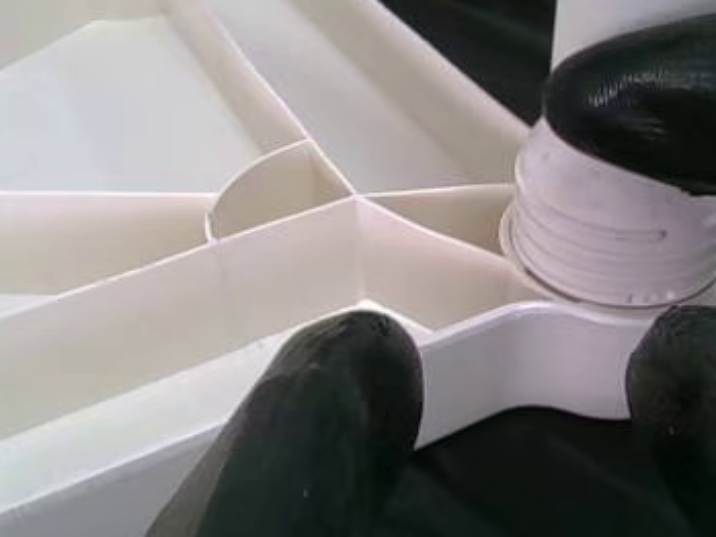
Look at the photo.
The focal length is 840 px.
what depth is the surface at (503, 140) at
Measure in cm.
16.3 cm.
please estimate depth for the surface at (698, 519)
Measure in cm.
7.4 cm.
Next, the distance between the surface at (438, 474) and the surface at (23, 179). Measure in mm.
113 mm.
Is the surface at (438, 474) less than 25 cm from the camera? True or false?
True.
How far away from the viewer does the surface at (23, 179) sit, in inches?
7.4 in.
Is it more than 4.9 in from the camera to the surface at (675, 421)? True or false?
False.
